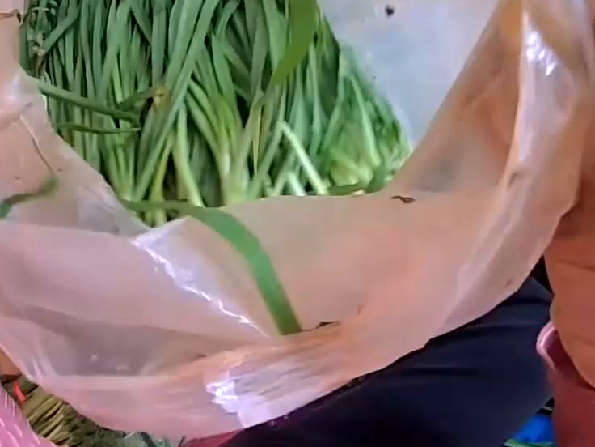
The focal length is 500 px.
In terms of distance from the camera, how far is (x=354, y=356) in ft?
0.571

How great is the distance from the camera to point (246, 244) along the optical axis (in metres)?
0.178

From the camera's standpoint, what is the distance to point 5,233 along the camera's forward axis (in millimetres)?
199

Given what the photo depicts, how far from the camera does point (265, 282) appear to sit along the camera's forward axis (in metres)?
0.177

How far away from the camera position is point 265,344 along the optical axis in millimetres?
179

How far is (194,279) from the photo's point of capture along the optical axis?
17.8 cm

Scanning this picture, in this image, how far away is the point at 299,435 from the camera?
0.369m

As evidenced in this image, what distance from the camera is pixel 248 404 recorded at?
176mm

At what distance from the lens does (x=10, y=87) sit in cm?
26.6
